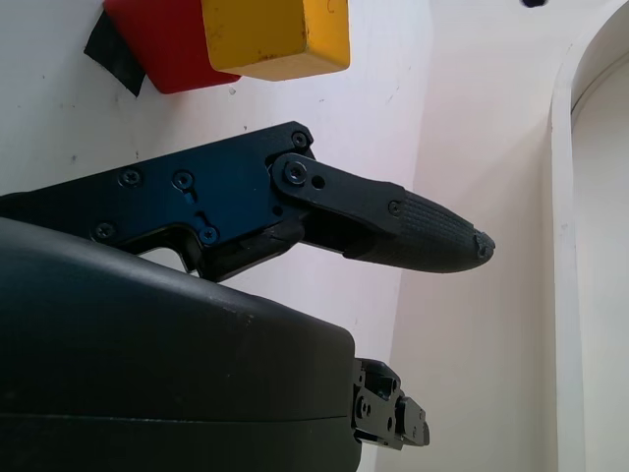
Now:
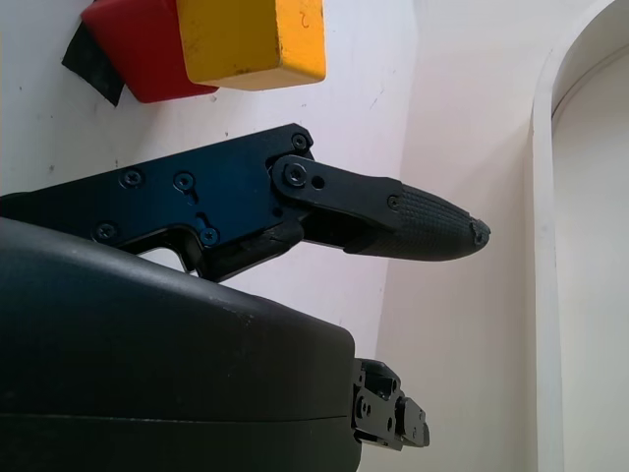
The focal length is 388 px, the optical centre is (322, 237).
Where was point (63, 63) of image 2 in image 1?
[85, 52]
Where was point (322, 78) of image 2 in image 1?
[347, 66]
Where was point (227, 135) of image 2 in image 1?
[246, 128]
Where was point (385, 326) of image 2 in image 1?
[400, 326]
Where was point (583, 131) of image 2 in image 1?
[603, 128]
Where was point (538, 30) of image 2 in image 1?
[556, 26]
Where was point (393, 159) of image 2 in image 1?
[409, 158]
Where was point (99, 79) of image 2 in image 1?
[121, 68]
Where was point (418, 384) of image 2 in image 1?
[433, 386]
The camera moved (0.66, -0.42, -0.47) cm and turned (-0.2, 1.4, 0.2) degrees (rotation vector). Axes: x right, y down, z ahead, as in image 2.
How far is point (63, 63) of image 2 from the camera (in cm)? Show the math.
Match in image 1: (85, 52)
Lens distortion: small
With the camera's turn undone = (85, 52) rotated by (0.2, -1.4, -0.2) degrees = (71, 48)
Parallax in y = 48 − 63 = -15 px
Pixels from centre = 48 − 237 = -189 px
Depth = (focal length × move down − pixels from centre × move ahead) ÷ parallax = (388 × (-0.42) − (-189) × (-0.47)) ÷ (-15) = (-162.96 − 88.83) ÷ (-15) = -251.79 ÷ (-15) = 16.8 cm
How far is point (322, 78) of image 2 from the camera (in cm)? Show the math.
Match in image 1: (347, 66)
Lens distortion: small
With the camera's turn undone = (347, 66) rotated by (0.2, -1.4, -0.2) degrees = (337, 65)
Parallax in x = 337 − 322 = 15 px
Pixels from centre = 337 − 322 = 15 px
Depth = (focal length × move right − pixels from centre × move ahead) ÷ parallax = (388 × 0.66 − 15 × (-0.47)) ÷ 15 = (256.08 − (-7.05)) ÷ 15 = 263.13 ÷ 15 = 17.5 cm
